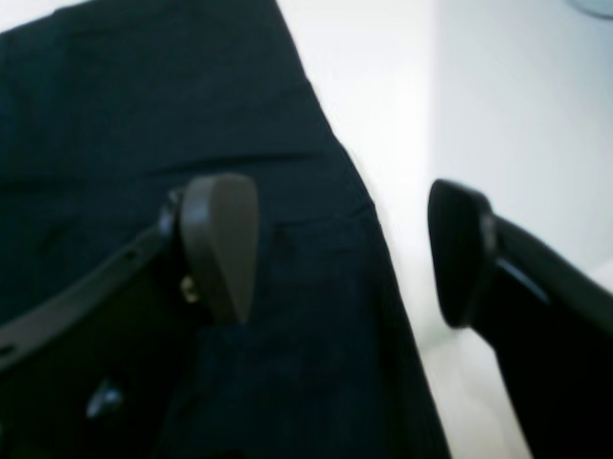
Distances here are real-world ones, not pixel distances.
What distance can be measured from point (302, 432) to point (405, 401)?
0.166ft

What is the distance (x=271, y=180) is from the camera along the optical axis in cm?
18.6

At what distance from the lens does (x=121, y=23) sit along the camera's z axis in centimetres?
21.5

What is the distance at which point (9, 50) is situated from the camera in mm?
219

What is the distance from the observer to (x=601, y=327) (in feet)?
0.165

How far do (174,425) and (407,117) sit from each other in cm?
19.4

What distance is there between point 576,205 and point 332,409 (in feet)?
0.526

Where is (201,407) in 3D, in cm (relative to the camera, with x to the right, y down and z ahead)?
(-5.0, 8.6, 17.3)

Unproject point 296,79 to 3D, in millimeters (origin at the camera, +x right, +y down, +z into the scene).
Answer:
(-5, -83, 195)

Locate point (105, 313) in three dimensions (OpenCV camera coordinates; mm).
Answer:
(-35, 15, 65)

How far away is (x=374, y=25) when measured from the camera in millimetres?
196

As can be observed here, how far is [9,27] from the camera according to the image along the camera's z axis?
22.1cm

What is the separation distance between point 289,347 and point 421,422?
0.235 ft

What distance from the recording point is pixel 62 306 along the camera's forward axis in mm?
65

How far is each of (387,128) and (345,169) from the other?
0.106ft

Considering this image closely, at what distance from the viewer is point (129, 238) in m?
0.191

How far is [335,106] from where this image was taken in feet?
0.623

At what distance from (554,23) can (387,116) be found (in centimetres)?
11.2
